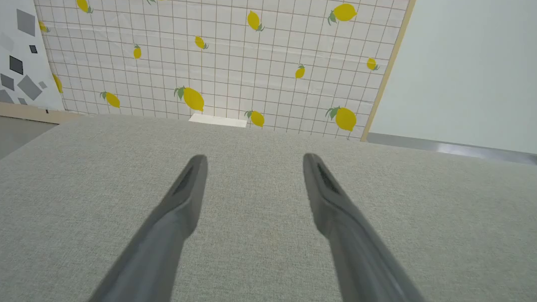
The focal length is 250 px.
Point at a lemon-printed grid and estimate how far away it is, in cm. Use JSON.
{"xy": [240, 72], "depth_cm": 88.2}
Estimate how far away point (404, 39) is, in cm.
92.2
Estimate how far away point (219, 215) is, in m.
0.25
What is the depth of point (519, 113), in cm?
100.6
